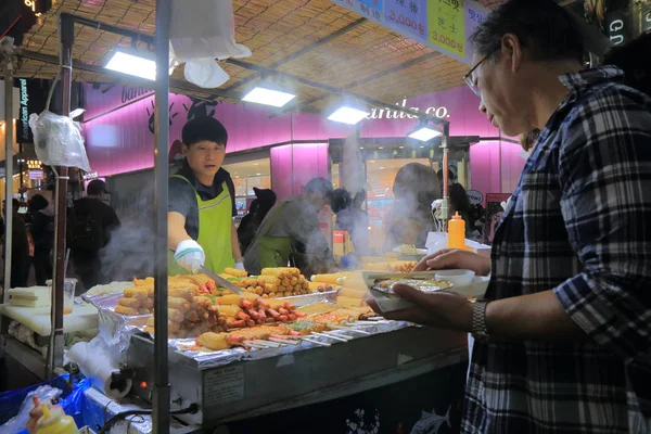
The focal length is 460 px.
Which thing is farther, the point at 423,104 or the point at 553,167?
the point at 423,104

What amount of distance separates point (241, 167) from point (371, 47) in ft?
25.7

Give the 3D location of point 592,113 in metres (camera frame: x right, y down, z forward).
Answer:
(0.62, -0.24, 1.08)

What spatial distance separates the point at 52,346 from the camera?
256 centimetres

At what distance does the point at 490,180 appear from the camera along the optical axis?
9.87m

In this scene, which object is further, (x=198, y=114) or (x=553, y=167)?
(x=198, y=114)

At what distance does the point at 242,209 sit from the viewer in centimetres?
1219

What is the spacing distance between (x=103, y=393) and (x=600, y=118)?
2.25m

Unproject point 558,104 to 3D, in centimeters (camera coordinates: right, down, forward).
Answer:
(66, -32, 130)

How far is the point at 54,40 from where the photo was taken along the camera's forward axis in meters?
3.47

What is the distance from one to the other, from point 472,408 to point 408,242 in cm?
482

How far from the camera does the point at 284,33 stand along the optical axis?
12.6 ft

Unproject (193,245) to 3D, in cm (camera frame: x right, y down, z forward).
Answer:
(-85, 18, 296)

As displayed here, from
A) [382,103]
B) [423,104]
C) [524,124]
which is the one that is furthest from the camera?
[423,104]

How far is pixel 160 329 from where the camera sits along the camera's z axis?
143cm

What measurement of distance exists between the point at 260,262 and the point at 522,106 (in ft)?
12.4

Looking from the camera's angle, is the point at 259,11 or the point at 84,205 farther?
the point at 84,205

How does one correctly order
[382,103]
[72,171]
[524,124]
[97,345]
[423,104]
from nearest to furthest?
[524,124] < [97,345] < [72,171] < [382,103] < [423,104]

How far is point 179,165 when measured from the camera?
4.61 meters

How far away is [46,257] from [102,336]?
639 cm

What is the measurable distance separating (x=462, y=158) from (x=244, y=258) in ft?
21.3

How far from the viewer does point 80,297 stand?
3.46 m

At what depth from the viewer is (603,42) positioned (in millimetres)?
1436
